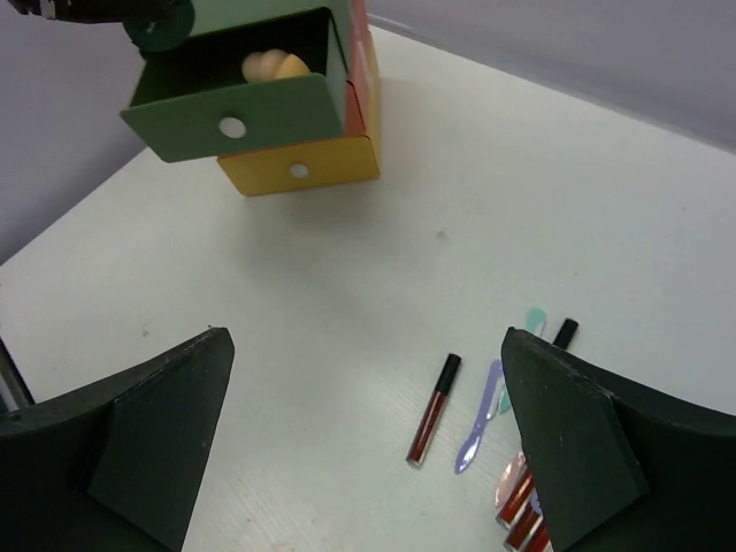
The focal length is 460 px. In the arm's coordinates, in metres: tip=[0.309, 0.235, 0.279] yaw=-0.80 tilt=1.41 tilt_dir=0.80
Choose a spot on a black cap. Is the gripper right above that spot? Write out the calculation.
Black cap: pixel (449, 372)
Going straight down, the gripper lands at: (436, 467)
Gap right in the picture: about 0.019 m
Gap up in the picture: about 0.078 m
Picture right, in the arm's axes = (cos(yaw), sin(yaw)) = (cos(-0.80), sin(-0.80)) = (0.697, -0.717)
Picture up, in the arm's axes = (-sin(yaw), cos(yaw)) = (0.717, 0.697)
Move = gap right * picture right + gap up * picture up = 0.019 * (0.697, -0.717) + 0.078 * (0.717, 0.697) = (0.069, 0.041) m
Target = tip + move = (0.309, 0.235) + (0.069, 0.041) = (0.378, 0.276) m
Length of the move = sqrt(0.069^2 + 0.041^2) = 0.080 m
Lined up (within 0.02 m)? 0.080 >= 0.02, so no
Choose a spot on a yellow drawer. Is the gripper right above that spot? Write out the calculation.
Yellow drawer: pixel (305, 173)
Going straight down, the gripper lands at: (436, 467)
Gap right in the picture: about -0.126 m
Gap up in the picture: about 0.326 m
Picture right, in the arm's axes = (cos(yaw), sin(yaw)) = (cos(-0.80), sin(-0.80)) = (0.697, -0.717)
Picture up, in the arm's axes = (-sin(yaw), cos(yaw)) = (0.717, 0.697)
Move = gap right * picture right + gap up * picture up = -0.126 * (0.697, -0.717) + 0.326 * (0.717, 0.697) = (0.146, 0.318) m
Target = tip + move = (0.309, 0.235) + (0.146, 0.318) = (0.455, 0.553) m
Length of the move = sqrt(0.146^2 + 0.318^2) = 0.350 m
Lined up (within 0.02 m)? 0.350 >= 0.02, so no
